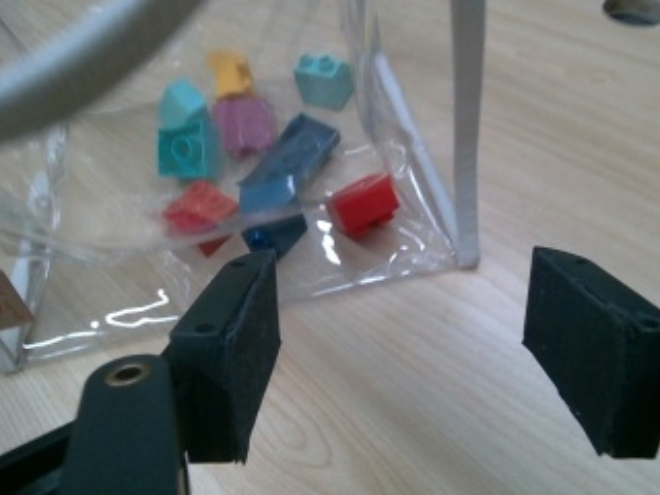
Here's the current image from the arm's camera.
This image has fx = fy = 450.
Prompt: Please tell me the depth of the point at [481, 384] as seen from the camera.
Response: 19.8 centimetres.

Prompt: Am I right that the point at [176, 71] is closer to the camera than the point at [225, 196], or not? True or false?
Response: False.

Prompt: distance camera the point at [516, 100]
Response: 29.5 centimetres.

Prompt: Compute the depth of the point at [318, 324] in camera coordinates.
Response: 22.6 centimetres.

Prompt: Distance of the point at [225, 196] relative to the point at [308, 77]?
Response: 10.2 centimetres.

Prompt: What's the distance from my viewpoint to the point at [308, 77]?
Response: 29.8 centimetres.

